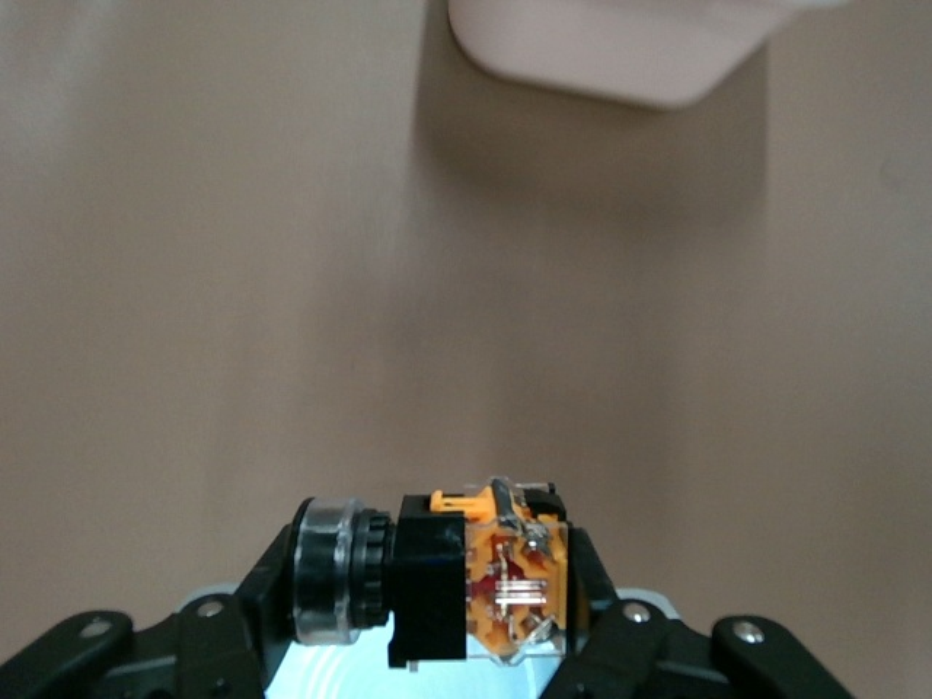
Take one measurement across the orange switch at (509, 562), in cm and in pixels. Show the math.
Actual span ≈ 4.1 cm
Opposite edges: (490, 482), (531, 652)
Span in the image = sqrt((531 - 490)^2 + (652 - 482)^2) = 175 px
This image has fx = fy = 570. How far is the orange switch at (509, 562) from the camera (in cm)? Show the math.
Depth = focal length * actual span / span in the image = 570 * 4.1 / 175 = 13.4 cm
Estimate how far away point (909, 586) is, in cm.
37.2
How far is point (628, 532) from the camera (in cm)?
35.0
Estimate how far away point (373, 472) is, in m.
0.332
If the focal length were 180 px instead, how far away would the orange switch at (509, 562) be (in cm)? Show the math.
Depth = focal length * actual span / span in the image = 180 * 4.1 / 175 = 4.2 cm
